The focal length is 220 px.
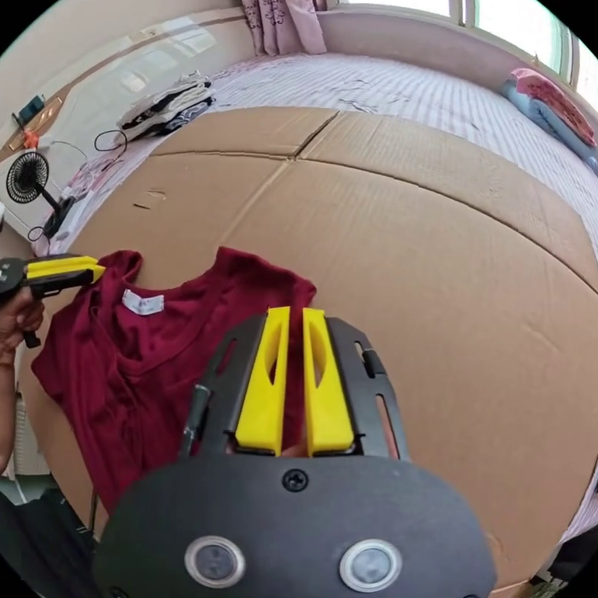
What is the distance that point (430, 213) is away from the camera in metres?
0.25

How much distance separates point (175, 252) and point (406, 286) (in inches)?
11.92

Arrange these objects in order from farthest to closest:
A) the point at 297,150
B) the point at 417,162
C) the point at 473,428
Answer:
the point at 297,150, the point at 417,162, the point at 473,428

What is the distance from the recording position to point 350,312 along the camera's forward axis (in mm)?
210

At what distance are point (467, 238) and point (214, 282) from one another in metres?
0.32

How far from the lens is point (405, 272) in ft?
0.73

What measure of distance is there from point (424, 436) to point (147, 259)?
41.2cm

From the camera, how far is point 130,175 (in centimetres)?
46.6

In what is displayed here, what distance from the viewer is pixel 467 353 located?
0.17m

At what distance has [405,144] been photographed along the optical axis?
0.33 metres

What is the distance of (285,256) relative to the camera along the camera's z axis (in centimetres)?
24.8

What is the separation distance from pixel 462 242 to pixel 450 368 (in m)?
0.16

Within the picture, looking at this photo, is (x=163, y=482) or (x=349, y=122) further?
(x=349, y=122)

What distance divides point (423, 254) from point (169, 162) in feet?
1.92

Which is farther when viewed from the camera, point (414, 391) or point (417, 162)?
point (417, 162)

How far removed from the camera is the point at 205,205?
0.32 meters

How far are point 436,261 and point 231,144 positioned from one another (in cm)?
46.8

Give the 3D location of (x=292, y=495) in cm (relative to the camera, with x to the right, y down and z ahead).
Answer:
(-0.1, 4.6, 3.8)

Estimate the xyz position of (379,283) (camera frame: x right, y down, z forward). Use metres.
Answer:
(0.084, -0.017, 0.219)

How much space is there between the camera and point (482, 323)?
0.18 metres

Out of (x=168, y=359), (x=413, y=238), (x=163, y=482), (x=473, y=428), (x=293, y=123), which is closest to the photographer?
(x=163, y=482)

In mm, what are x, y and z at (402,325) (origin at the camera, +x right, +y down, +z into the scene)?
(101, 24, 197)
